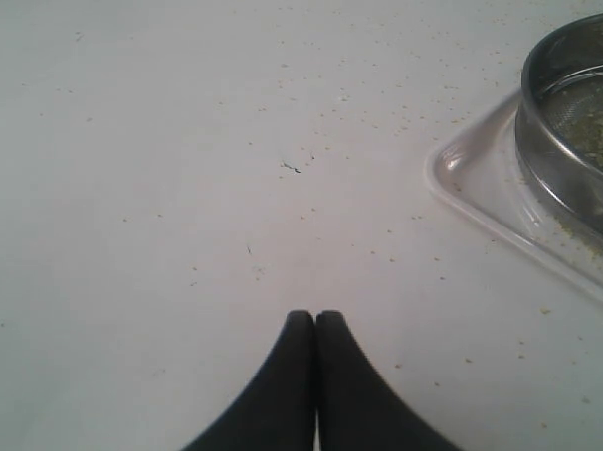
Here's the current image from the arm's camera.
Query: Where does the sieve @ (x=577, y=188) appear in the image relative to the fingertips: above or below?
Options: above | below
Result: above
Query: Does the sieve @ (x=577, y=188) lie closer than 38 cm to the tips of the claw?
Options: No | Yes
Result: Yes
